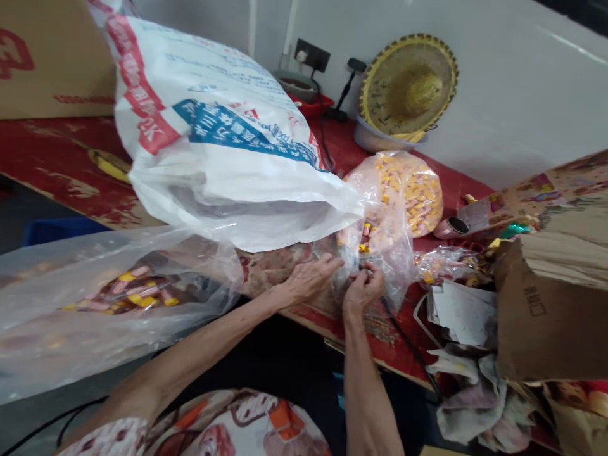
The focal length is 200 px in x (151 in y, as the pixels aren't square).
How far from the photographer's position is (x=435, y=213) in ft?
2.013

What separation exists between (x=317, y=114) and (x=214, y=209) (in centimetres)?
72.6

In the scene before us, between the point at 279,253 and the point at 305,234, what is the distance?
0.088m

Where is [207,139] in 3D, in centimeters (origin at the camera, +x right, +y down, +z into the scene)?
(-15.3, -18.5, 32.4)

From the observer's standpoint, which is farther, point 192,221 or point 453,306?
point 453,306

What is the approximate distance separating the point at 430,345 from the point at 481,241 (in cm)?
48.6

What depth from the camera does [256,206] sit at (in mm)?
528

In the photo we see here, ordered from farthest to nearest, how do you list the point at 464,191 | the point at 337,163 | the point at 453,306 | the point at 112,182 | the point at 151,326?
the point at 464,191, the point at 337,163, the point at 112,182, the point at 453,306, the point at 151,326

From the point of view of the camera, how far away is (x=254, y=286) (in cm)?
41.4

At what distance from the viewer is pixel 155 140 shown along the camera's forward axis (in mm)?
347

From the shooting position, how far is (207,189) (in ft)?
1.195

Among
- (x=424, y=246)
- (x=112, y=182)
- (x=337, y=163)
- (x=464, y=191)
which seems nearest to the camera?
(x=112, y=182)

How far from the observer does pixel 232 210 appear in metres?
0.491

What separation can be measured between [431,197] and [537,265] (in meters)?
0.507

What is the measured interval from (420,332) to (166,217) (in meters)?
0.624

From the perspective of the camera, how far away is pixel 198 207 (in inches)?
17.39

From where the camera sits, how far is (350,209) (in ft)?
1.586

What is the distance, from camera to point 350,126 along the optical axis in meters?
0.989

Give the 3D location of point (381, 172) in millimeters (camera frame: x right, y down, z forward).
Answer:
(258, -243, 644)

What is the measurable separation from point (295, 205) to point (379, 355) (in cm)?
50.0

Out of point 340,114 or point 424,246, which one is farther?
point 340,114

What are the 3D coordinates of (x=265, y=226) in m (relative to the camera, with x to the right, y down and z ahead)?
(-0.093, -0.004, 0.492)

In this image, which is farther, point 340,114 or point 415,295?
point 340,114
